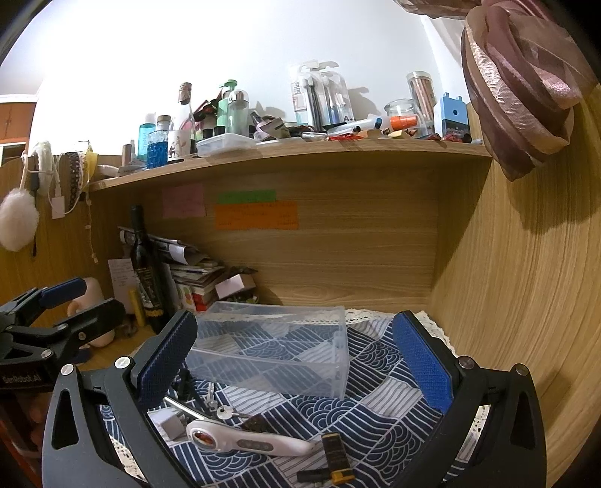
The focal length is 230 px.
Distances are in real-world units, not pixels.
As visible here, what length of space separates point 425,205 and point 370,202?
0.12 metres

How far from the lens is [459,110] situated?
245 mm

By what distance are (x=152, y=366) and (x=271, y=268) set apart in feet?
1.58

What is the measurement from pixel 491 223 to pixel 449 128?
0.506 ft

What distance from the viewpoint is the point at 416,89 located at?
1.075 ft

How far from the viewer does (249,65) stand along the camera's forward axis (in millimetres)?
449

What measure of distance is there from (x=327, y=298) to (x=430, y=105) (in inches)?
18.95

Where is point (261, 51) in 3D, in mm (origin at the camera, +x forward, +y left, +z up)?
(433, 86, 507)

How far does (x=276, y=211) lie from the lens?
1.676 feet

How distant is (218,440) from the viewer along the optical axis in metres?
0.18

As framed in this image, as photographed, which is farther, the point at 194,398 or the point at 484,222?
the point at 194,398

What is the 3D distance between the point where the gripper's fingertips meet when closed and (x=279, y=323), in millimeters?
378

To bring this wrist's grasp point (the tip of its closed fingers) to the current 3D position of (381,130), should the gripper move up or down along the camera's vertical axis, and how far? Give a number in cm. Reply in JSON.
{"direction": "up", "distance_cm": 18.8}

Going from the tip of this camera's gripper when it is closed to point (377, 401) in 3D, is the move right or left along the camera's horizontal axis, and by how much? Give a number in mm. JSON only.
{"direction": "right", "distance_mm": 116}

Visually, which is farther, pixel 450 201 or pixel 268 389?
pixel 450 201

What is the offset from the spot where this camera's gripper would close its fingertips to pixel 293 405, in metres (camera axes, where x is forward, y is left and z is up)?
(0.140, 0.004, -0.183)

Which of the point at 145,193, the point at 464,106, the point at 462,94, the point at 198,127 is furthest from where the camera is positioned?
the point at 145,193

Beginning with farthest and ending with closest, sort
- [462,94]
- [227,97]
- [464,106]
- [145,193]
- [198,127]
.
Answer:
[145,193] → [198,127] → [227,97] → [462,94] → [464,106]

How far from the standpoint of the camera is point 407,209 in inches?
17.63

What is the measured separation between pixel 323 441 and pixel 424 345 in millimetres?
231

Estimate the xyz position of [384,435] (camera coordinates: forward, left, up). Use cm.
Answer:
(20.0, -11.0, -23.0)

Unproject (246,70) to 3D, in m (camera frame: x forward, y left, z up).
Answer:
(0.454, 0.125, 0.454)

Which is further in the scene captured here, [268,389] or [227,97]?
[227,97]

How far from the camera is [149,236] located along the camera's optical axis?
0.44 m

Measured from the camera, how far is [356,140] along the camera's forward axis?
24.7cm

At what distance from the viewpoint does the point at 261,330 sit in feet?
1.53

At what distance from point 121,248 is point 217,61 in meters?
0.57
